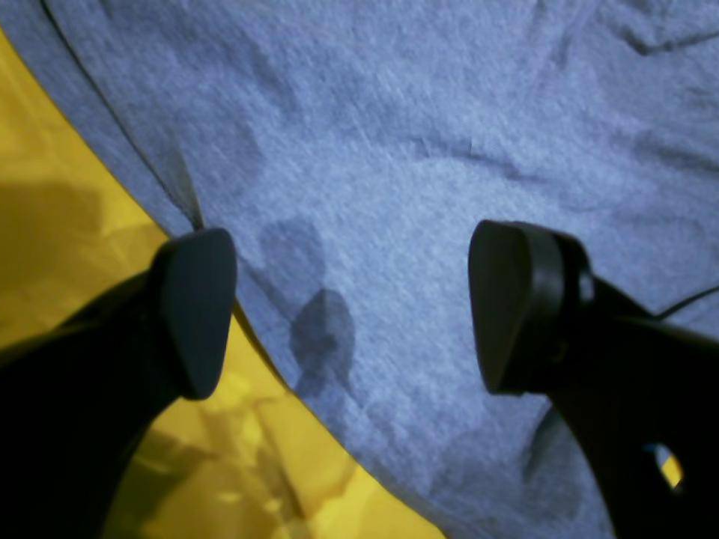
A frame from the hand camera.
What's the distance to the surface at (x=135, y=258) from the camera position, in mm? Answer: 185 mm.
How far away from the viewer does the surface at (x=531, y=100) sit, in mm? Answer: 268 mm.
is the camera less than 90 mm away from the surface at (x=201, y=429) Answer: No.
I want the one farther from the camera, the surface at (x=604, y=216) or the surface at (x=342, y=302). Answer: The surface at (x=604, y=216).
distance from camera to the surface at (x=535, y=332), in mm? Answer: 75 mm.
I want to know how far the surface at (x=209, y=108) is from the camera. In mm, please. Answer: 198 mm.
